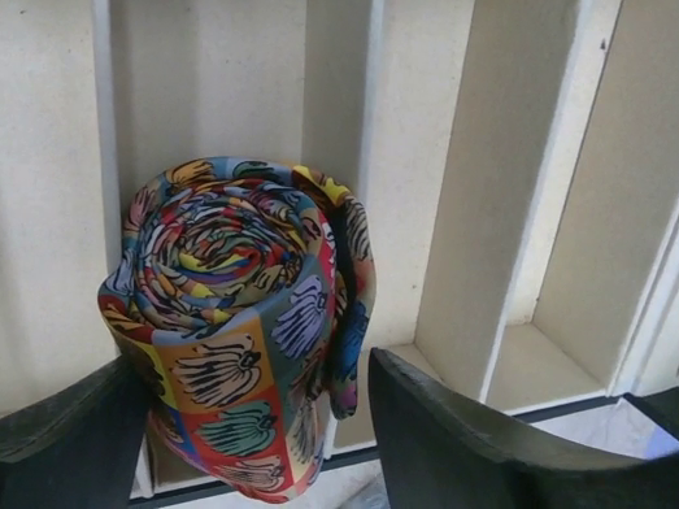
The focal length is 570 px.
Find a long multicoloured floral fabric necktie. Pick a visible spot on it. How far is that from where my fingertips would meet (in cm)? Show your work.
Where the fingertips would meet: at (252, 344), depth: about 14.6 cm
Long multicoloured floral fabric necktie: at (238, 291), depth: about 11.8 cm
Ahead = object depth - fingertip depth = 11.8 - 14.6 = -2.8 cm
Right of the fingertips: about -0.3 cm
Down from the fingertips: about -1.8 cm
Total distance = sqrt(ahead^2 + right^2 + down^2) = sqrt((-2.8)^2 + (-0.3)^2 + (-1.8)^2) = 3.3 cm
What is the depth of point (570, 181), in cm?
22.1
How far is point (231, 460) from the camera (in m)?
0.129
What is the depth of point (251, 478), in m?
0.134
